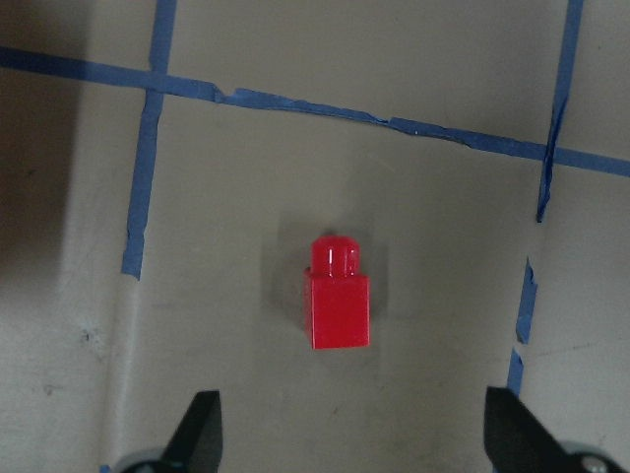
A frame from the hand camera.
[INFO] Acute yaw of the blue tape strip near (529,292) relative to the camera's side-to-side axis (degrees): 83°
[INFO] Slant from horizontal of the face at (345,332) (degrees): 4°
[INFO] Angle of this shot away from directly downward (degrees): 10°
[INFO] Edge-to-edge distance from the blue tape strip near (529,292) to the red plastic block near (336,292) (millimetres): 108 millimeters
